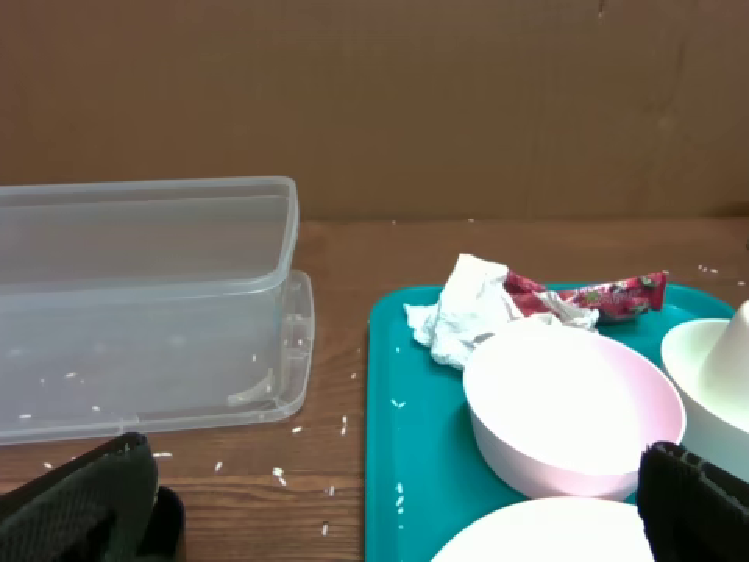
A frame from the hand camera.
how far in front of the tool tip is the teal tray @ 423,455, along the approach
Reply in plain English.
Something like 6.2 in.
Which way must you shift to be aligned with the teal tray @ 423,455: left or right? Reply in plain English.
Right, judging by the image.
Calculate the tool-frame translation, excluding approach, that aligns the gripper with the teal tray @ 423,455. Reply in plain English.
The gripper should go 0.6 in to the right and 6.1 in down.
